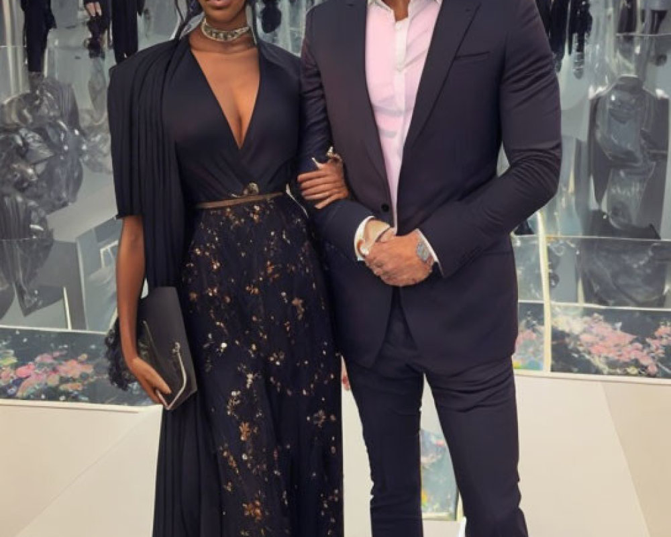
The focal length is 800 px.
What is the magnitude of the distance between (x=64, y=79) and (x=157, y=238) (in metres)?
2.20

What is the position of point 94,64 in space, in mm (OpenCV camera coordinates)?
(-1029, -872, 3439)

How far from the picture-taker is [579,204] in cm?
389

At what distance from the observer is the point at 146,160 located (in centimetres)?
150

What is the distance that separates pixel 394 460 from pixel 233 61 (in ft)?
2.93

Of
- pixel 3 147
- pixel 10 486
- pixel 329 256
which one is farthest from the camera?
pixel 3 147

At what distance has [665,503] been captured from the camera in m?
2.47

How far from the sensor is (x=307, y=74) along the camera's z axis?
61.3 inches

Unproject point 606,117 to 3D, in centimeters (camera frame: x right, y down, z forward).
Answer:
(128, -72, 380)

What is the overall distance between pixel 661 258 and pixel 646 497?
1597 millimetres

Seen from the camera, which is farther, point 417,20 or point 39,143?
point 39,143

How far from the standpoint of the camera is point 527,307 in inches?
152

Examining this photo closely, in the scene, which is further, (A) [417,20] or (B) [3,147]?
(B) [3,147]

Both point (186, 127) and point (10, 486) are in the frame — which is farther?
point (10, 486)

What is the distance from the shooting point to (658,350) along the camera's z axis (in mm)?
3645

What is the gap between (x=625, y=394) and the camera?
11.1 ft

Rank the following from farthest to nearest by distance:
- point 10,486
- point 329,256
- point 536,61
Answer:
point 10,486, point 329,256, point 536,61

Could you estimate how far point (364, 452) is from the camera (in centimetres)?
287

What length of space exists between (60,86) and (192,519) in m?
2.35

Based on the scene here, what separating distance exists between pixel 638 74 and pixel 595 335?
1.23 m

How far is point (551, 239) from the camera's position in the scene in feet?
12.8

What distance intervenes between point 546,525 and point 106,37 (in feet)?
8.41

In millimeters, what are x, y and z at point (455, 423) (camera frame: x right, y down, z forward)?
(240, 310, 1603)
